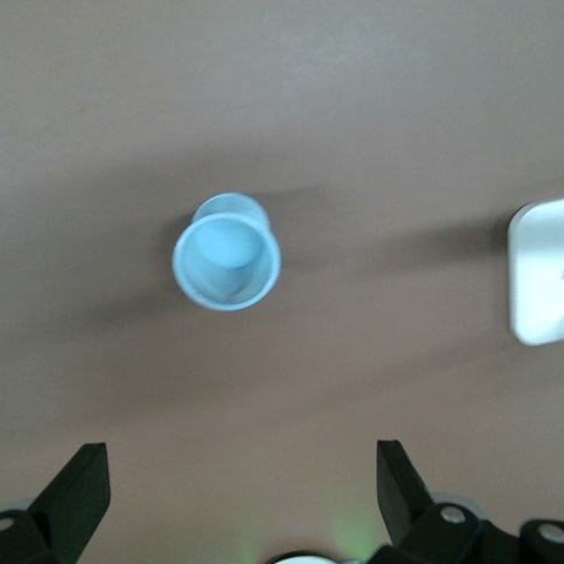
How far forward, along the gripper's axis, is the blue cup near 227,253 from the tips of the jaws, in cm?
Roughly 32.2 cm.
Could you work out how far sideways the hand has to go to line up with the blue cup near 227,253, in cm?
Left by 3.4 cm.
